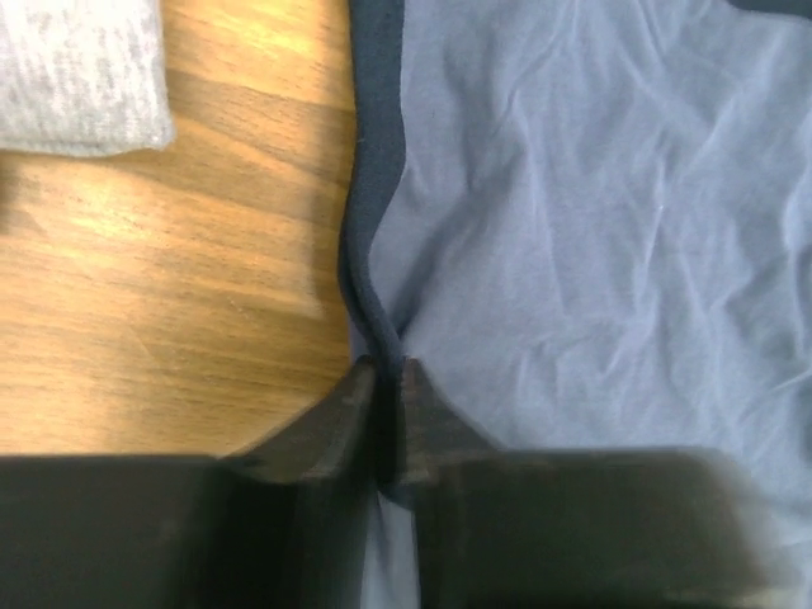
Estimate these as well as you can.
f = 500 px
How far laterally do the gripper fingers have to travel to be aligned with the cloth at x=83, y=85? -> The lateral offset of the cloth at x=83, y=85 from the gripper fingertips is 4.9 centimetres left.
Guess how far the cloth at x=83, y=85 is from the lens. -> Along the camera's viewing axis, the cloth at x=83, y=85 is 8.3 centimetres out.
